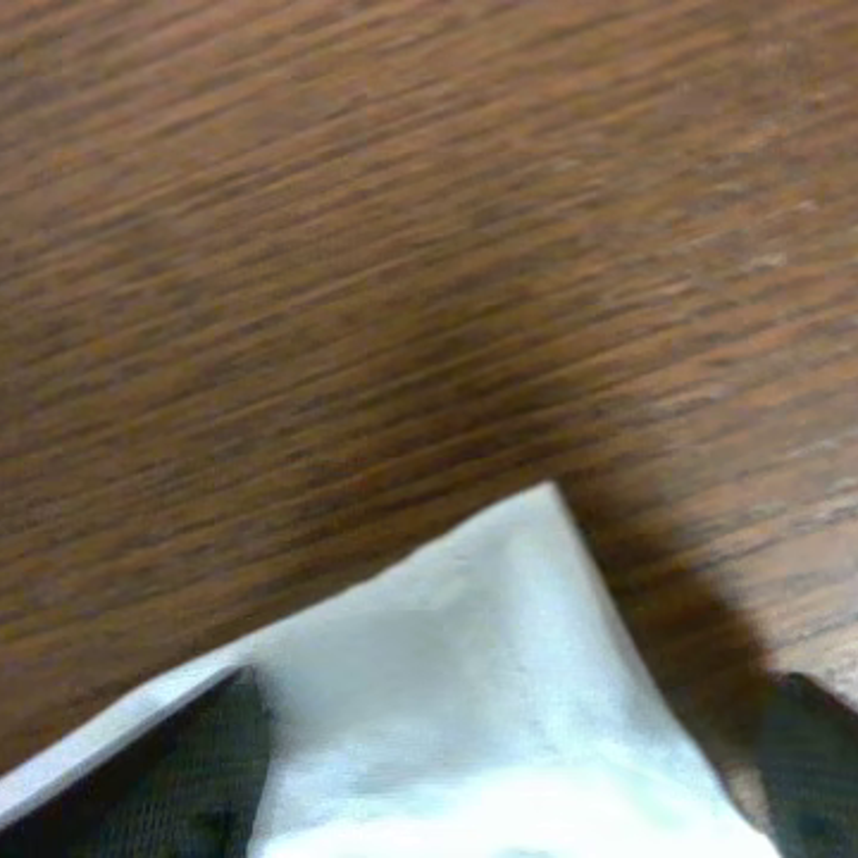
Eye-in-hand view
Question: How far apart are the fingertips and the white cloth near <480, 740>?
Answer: approx 0.3 in

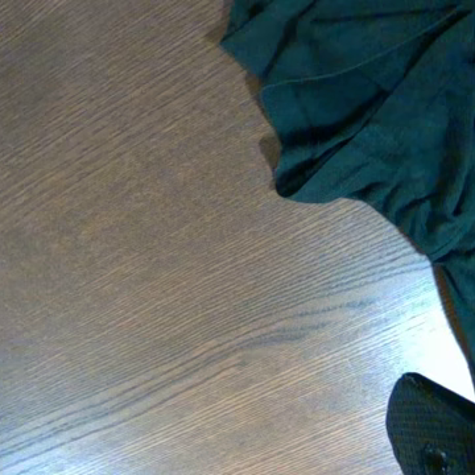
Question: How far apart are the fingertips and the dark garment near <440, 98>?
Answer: approx 9.7 in

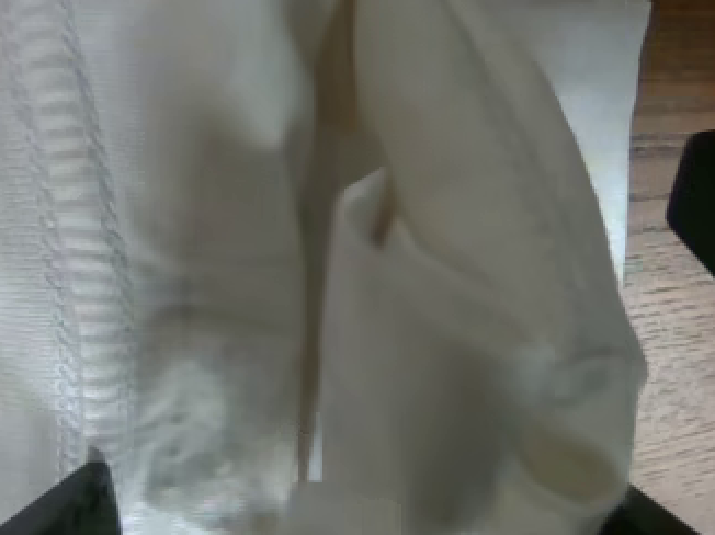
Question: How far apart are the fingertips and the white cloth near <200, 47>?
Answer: approx 2.5 in

